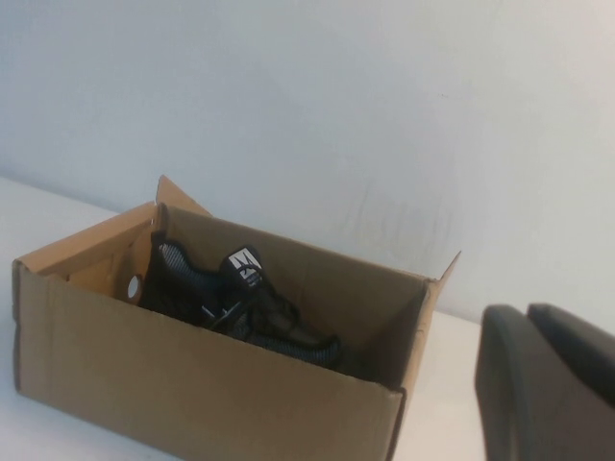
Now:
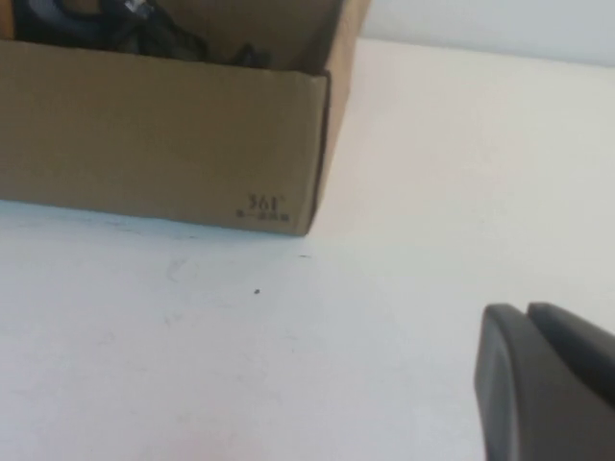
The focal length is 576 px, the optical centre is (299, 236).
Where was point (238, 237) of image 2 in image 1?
out of view
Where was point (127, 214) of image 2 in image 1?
out of view
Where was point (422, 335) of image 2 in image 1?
out of view
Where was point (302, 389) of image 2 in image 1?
out of view
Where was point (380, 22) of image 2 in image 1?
[452, 304]
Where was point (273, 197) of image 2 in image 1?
out of view
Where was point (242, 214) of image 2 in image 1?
out of view
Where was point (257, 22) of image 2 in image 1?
[345, 300]
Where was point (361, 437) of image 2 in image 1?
out of view
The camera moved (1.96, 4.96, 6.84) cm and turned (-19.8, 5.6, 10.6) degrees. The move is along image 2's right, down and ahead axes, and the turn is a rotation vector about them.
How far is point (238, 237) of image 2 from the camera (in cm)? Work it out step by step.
In image 1: out of view, so can't triangulate
Depth by eye ≈ 40.2 cm
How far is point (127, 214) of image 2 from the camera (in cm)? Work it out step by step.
In image 1: out of view, so can't triangulate
Depth by eye ≈ 42.2 cm
